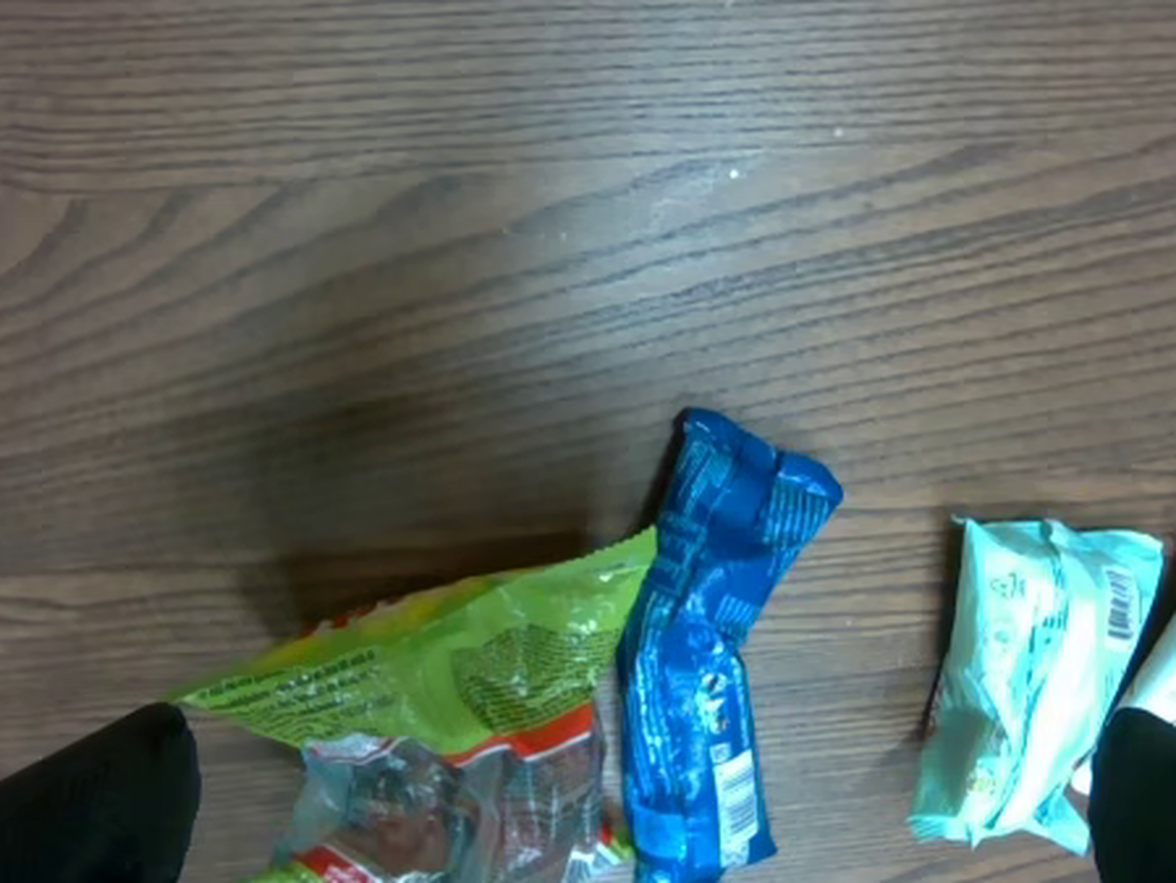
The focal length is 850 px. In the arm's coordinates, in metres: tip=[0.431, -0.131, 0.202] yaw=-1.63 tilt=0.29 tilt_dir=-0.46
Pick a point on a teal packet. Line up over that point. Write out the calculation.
Teal packet: pixel (1056, 582)
Where the gripper would land: (559, 438)
Gap right in the picture ≈ 0.170 m
Gap up in the picture ≈ -0.046 m
Picture right, in the arm's axes = (cos(yaw), sin(yaw)) = (cos(-1.63), sin(-1.63)) = (-0.059, -0.998)
Picture up, in the arm's axes = (-sin(yaw), cos(yaw)) = (0.998, -0.059)
Move = gap right × picture right + gap up × picture up = 0.170 × (-0.059, -0.998) + (-0.046) × (0.998, -0.059) = (-0.056, -0.167) m
New position = tip + move = (0.431, -0.131) + (-0.056, -0.167) = (0.375, -0.298) m
Distance to move = √((-0.056)² + (-0.167)²) = 0.176 m
Lined up to begin with (within 0.02 m)? 0.176 ≥ 0.02, so no
